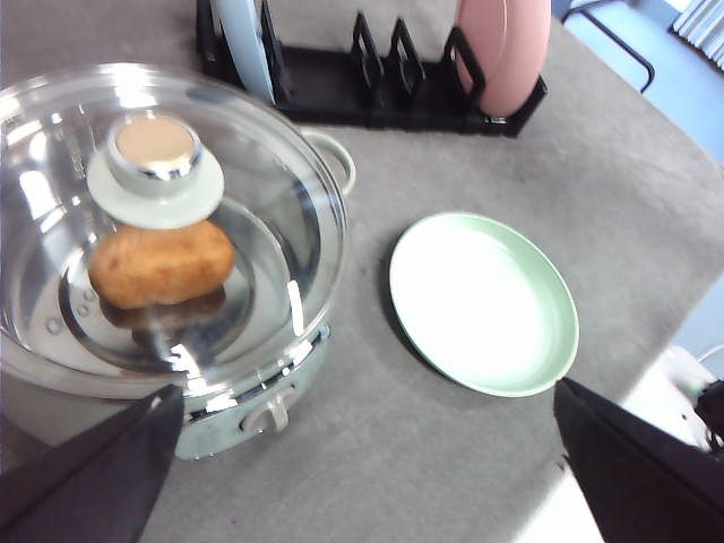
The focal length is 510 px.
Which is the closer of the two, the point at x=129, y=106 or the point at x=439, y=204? The point at x=129, y=106.
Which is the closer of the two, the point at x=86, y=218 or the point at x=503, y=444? The point at x=86, y=218.
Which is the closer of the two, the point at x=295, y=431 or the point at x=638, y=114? The point at x=295, y=431.
